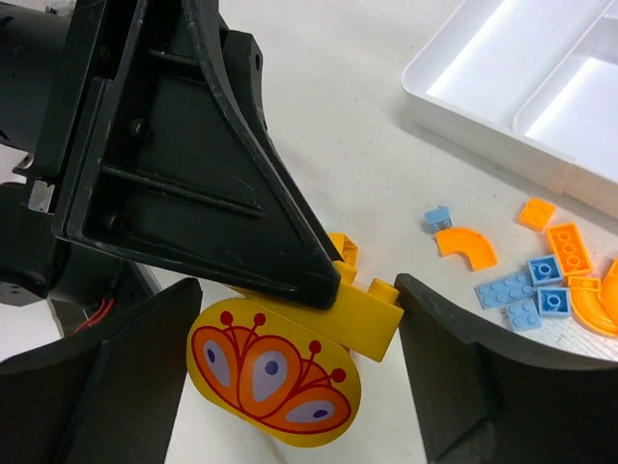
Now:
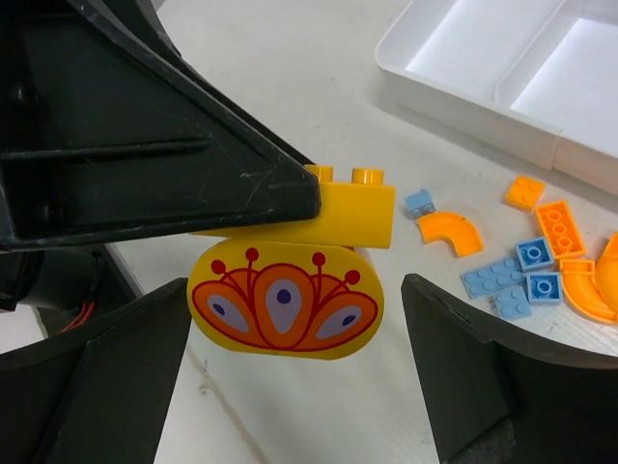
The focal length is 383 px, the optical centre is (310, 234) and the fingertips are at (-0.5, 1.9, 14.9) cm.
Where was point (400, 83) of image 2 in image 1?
[423, 106]
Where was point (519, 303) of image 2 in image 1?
[530, 314]
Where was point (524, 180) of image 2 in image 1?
[537, 202]
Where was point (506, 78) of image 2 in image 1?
[524, 108]
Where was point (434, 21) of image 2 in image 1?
[456, 50]
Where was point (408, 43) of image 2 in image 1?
[432, 69]
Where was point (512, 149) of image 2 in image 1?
[526, 173]
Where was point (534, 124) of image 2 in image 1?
[548, 151]
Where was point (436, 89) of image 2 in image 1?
[458, 114]
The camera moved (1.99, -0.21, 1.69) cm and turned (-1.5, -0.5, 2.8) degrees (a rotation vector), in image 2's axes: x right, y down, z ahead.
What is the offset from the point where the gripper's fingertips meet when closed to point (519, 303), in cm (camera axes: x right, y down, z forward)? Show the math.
Match in image 1: (530, 314)
Lens distortion: small
With the camera's turn undone = (530, 314) rotated by (1.5, 0.5, -2.8) degrees = (537, 293)
Parallax in x = 537 − 519 = 18 px
Pixels from centre = 537 − 310 = 227 px
Depth = (focal length × move right − pixels from centre × move ahead) / parallax = (383 × 1.99 − 227 × 1.69) / 18 = (762.17 − 383.63) / 18 = 378.54 / 18 = 21.0 cm
Right of the camera = (x − centre x) × depth / focal length = (519 − 310) × 21.0 / 383 = 11.5 cm
Down from the camera = (y − centre y) × depth / focal length = (303 − 234) × 21.0 / 383 = 3.8 cm
Offset = (right, down, depth) − fingertips = (11.5, 3.8, 21.0) − (-0.5, 1.9, 14.9) = (12.0, 1.9, 6.1) cm
Between the fingers? no
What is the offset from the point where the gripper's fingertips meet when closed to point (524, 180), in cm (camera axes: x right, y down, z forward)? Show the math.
Match in image 1: (537, 202)
Lens distortion: small
With the camera's turn undone = (537, 202) rotated by (1.5, 0.5, -2.8) degrees = (540, 180)
Parallax in x = 540 − 524 = 16 px
Pixels from centre = 540 − 310 = 230 px
Depth = (focal length × move right − pixels from centre × move ahead) / parallax = (383 × 1.99 − 230 × 1.69) / 16 = (762.17 − 388.7) / 16 = 373.47 / 16 = 23.3 cm
Right of the camera ≈ 13.2 cm
Down from the camera ≈ -3.3 cm
Offset = (right, down, depth) − fingertips = (13.2, -3.3, 23.3) − (-0.5, 1.9, 14.9) = (13.7, -5.2, 8.4) cm
Between the fingers? no
